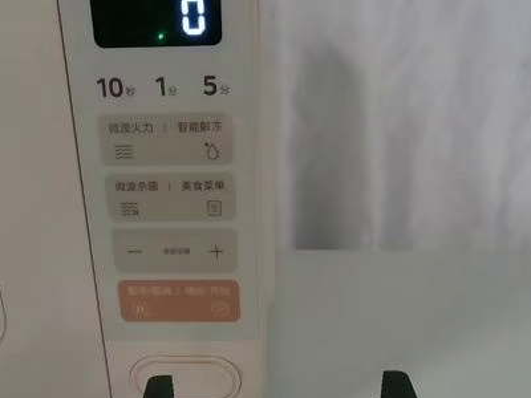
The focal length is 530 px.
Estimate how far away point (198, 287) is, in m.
0.252
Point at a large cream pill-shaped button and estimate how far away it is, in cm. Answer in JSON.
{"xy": [205, 378], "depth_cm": 27.1}
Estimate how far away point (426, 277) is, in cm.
46.6
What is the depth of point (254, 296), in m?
0.253
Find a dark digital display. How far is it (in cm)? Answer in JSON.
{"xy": [178, 13], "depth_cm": 20.9}
